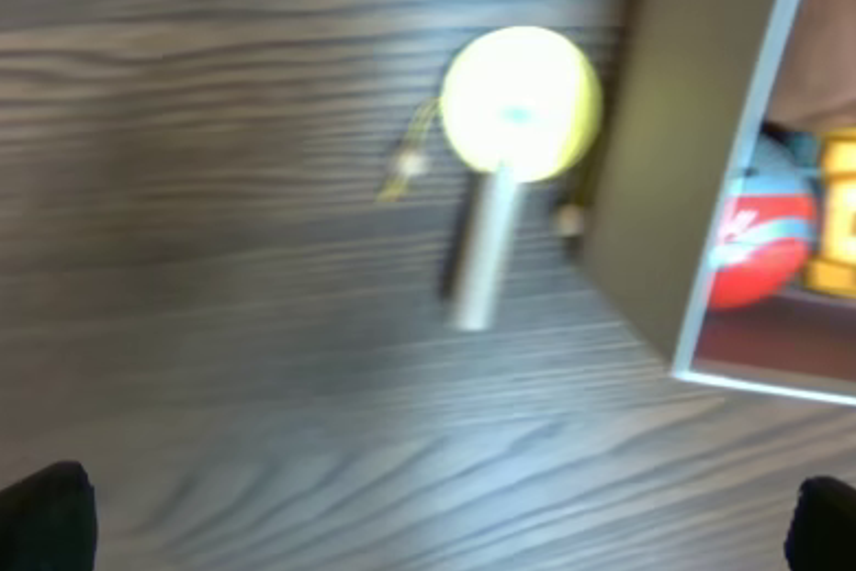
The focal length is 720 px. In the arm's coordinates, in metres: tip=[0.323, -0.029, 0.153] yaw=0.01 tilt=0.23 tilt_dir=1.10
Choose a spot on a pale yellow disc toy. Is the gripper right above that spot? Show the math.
Pale yellow disc toy: pixel (519, 99)
Going straight down, the gripper lands at: (395, 229)
Gap right in the image ~ 0.040 m
Gap up in the image ~ 0.046 m
Image right, in the arm's axes = (cos(yaw), sin(yaw)) = (cos(0.01), sin(0.01)) = (1.000, 0.010)
Image up, in the arm's axes = (-sin(yaw), cos(yaw)) = (-0.010, 1.000)
Move = gap right * image right + gap up * image up = 0.040 * (1.000, 0.010) + 0.046 * (-0.010, 1.000) = (0.040, 0.046) m
New position = tip + move = (0.323, -0.029) + (0.040, 0.046) = (0.363, 0.017) m
Distance to move = sqrt(0.040**2 + 0.046**2) = 0.061 m
Lined up (within 0.02 m)? 0.061 >= 0.02, so no
